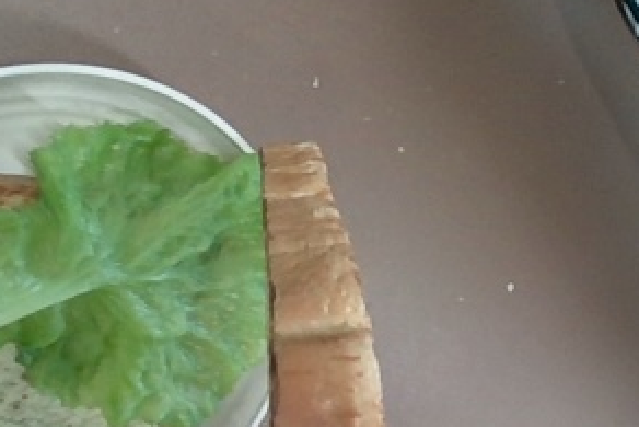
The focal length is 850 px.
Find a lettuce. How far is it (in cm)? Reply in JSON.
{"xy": [121, 281], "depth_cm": 29.2}
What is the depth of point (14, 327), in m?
0.285
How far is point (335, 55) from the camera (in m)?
0.366
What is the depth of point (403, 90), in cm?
39.2
